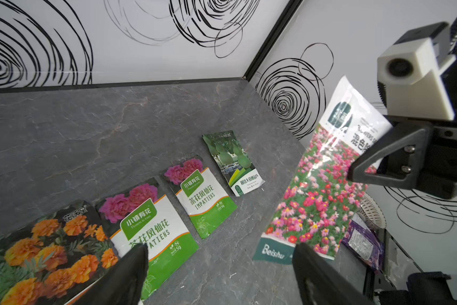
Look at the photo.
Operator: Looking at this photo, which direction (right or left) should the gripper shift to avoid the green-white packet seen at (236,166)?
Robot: left
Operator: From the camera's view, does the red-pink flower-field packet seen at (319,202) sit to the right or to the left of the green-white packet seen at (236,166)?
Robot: right
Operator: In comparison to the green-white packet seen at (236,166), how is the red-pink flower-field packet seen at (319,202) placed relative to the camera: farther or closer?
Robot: closer
